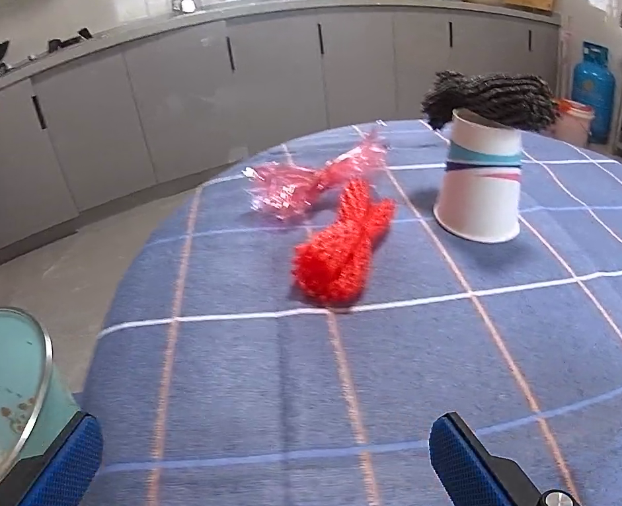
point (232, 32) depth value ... 151.8 centimeters.
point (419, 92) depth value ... 210.2 centimeters.
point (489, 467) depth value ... 7.7 centimeters.
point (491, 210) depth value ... 27.7 centimeters.
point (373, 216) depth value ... 28.2 centimeters.
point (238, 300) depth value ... 24.1 centimeters.
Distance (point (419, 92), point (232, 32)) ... 108.4 centimeters.
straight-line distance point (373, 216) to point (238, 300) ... 11.0 centimeters.
